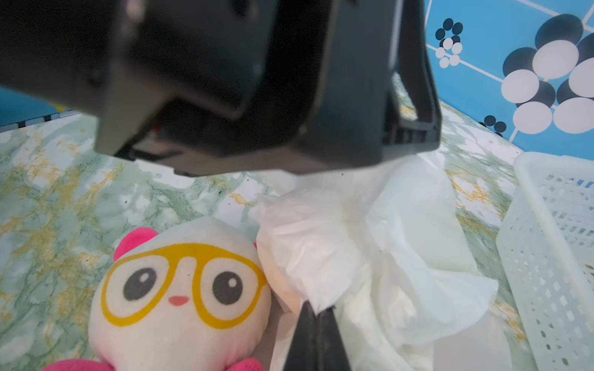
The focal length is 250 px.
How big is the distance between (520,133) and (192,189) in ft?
1.89

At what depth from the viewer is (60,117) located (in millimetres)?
391

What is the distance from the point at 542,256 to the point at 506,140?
312mm

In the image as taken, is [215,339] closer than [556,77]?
Yes

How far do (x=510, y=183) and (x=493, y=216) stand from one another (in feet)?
0.27

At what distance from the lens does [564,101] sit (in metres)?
0.38

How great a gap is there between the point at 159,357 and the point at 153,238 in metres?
0.08

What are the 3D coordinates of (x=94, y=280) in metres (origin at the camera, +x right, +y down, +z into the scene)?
(-0.188, 0.082, 0.254)

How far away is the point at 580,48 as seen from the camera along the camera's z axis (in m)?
0.34

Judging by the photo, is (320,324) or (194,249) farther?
(194,249)

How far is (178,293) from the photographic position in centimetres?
17.5

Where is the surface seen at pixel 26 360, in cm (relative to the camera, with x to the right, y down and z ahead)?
(-20.7, 12.5, 21.7)

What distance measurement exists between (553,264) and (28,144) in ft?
1.95

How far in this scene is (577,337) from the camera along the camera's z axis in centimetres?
19.0

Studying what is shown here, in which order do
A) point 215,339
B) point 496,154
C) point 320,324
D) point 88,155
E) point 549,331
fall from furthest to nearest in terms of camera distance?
point 496,154 → point 88,155 → point 549,331 → point 215,339 → point 320,324

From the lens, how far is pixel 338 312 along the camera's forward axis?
0.10 m

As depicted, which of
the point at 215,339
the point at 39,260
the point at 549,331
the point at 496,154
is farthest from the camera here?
the point at 496,154

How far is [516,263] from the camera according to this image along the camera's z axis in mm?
259

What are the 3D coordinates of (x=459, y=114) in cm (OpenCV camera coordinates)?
(32.4, -13.3, 47.4)

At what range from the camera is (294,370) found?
0.210 ft

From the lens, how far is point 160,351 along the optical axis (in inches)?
6.41

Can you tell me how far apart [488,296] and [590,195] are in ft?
0.85

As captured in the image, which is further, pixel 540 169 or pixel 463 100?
pixel 463 100
